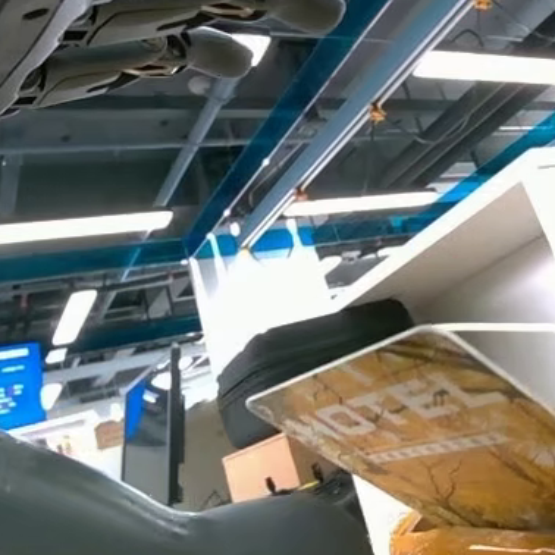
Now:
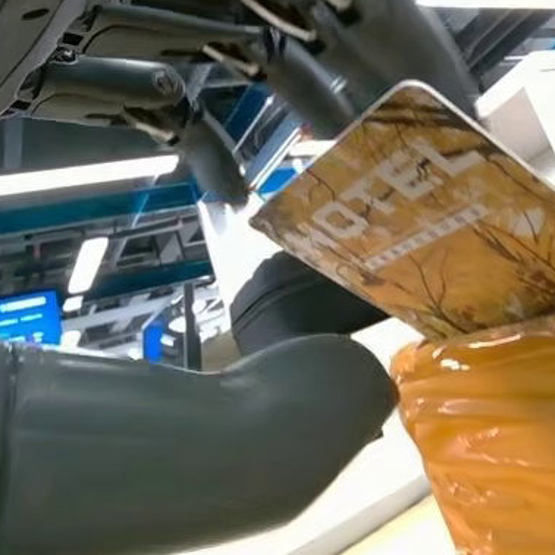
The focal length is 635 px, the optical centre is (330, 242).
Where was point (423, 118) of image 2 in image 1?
[444, 359]
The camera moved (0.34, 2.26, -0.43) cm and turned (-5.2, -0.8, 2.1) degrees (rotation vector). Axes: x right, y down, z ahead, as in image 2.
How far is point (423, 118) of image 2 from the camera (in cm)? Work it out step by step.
In image 1: (444, 359)
Lens distortion: small
With the camera's turn undone = (444, 359) rotated by (5.2, 0.8, -2.1) degrees = (455, 296)
Parallax in y = 296 − 118 = 178 px
Pixels from centre = 296 − 242 = 54 px
Depth = (focal length × move down − pixels from centre × move ahead) ÷ parallax = (635 × 2.26 − 54 × (-0.43)) ÷ 178 = (1435.1 − (-23.22)) ÷ 178 = 1458.32 ÷ 178 = 8.2 cm
